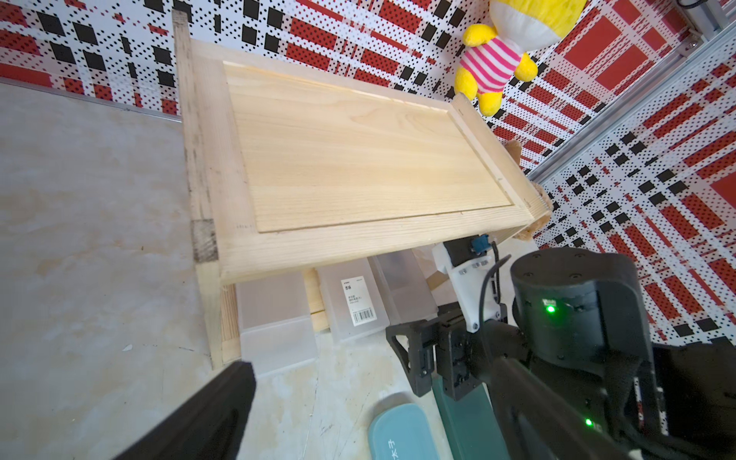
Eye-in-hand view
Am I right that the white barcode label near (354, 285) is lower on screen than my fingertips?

No.

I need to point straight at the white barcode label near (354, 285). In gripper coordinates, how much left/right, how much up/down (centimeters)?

Left by 2.3 centimeters and down by 12.5 centimeters.

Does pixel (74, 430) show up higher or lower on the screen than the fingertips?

Lower.

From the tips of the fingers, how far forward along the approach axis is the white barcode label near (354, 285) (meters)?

0.203 meters.

